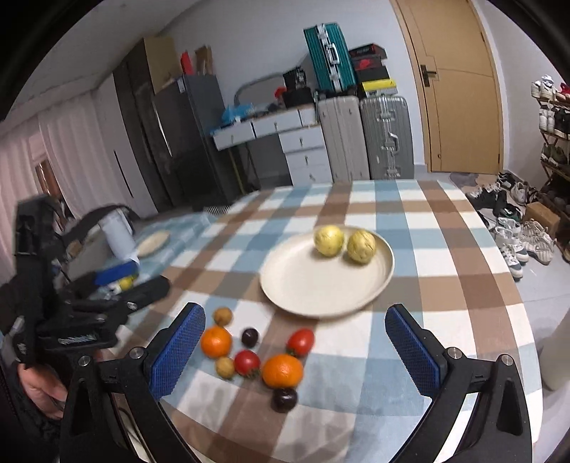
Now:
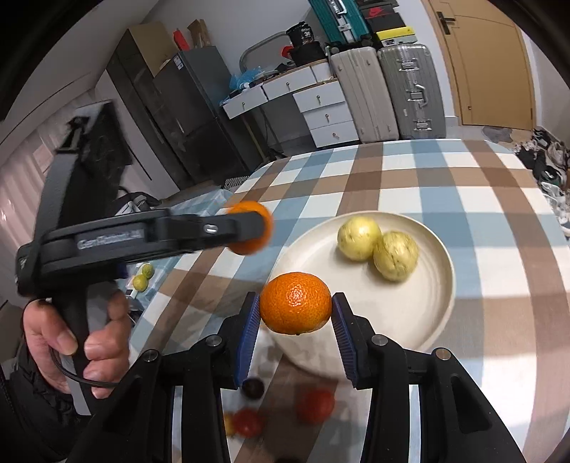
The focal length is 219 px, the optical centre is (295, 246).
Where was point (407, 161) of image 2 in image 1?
[369, 196]
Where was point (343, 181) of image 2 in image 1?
[318, 209]
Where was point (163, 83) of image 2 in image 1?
[161, 103]
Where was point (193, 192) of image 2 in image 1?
[173, 214]
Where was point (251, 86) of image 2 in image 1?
[242, 120]
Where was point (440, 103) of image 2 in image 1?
[410, 152]
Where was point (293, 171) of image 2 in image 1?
[278, 200]
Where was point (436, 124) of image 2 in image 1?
[405, 170]
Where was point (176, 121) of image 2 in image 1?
[167, 143]
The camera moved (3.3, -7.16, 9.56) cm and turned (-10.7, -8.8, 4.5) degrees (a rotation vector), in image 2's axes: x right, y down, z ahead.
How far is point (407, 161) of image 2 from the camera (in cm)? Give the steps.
In image 1: (369, 196)
Lens distortion: too large to triangulate
Depth by eye ~ 36.4 cm
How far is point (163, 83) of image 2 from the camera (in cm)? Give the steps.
In image 1: (161, 103)
Lens distortion: too large to triangulate
Depth by eye ~ 136.9 cm
